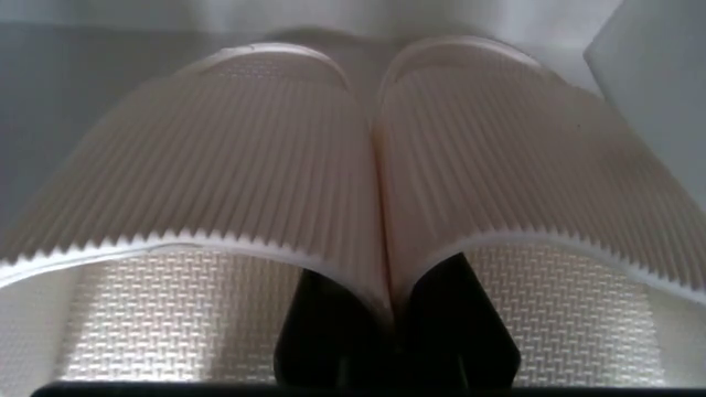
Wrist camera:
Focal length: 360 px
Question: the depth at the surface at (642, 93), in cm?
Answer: About 18.0 cm.

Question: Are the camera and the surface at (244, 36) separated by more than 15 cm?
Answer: yes

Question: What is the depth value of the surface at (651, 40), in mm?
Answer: 176 mm, roughly.

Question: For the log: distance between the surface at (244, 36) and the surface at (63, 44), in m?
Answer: My estimate is 0.107 m.

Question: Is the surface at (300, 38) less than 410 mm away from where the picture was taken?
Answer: yes

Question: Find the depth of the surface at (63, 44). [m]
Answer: About 0.216 m.

